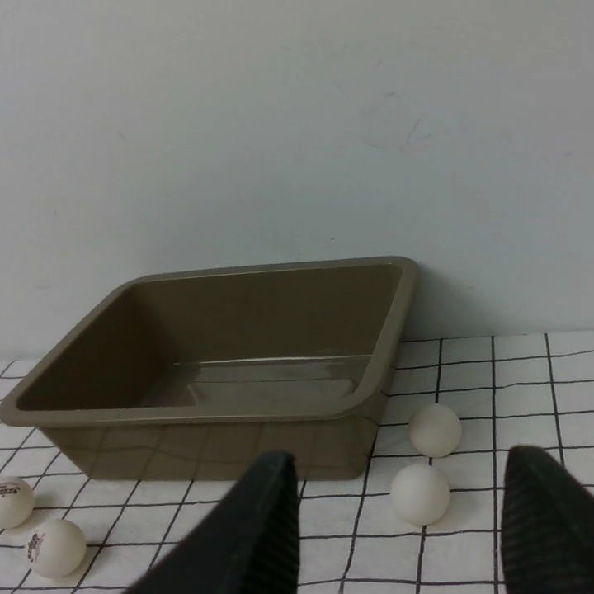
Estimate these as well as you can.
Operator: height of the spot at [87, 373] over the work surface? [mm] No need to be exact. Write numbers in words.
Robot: fifty-nine millimetres
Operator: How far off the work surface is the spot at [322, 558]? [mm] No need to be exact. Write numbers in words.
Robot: zero millimetres
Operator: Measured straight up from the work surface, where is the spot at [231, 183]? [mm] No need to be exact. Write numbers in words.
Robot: one hundred seventy-two millimetres
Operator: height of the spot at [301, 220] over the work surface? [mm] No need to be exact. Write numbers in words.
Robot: one hundred thirty millimetres
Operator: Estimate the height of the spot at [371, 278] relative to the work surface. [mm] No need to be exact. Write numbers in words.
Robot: seventy-seven millimetres
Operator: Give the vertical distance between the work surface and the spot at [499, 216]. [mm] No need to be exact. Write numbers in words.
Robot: one hundred eighteen millimetres
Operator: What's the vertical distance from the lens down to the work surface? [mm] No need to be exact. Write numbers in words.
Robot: three hundred seventy-six millimetres
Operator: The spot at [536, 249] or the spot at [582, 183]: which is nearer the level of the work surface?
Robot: the spot at [536, 249]
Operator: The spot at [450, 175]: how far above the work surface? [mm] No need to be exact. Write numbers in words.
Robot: one hundred fifty-nine millimetres
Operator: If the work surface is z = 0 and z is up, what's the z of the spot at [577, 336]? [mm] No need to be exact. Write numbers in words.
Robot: zero millimetres
